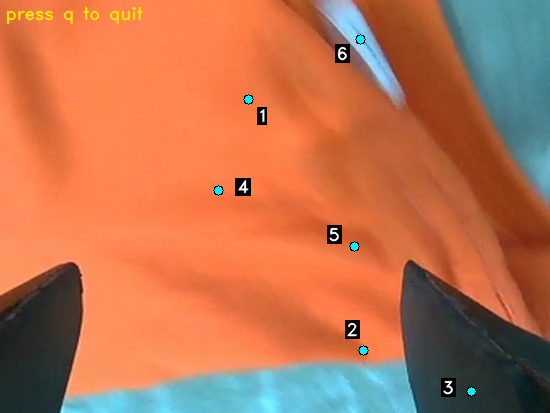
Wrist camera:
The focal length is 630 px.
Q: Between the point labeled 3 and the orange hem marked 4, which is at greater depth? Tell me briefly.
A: I'd go with the orange hem marked 4.
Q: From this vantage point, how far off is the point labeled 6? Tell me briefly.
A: Estimated at 170 mm.
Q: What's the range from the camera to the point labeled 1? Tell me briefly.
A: 198 mm from the camera.
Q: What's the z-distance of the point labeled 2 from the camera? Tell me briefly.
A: Somewhere near 232 mm.
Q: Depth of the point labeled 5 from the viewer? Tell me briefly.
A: About 212 mm.
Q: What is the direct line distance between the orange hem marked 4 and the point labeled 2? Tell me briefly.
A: Around 80 mm, point to point.
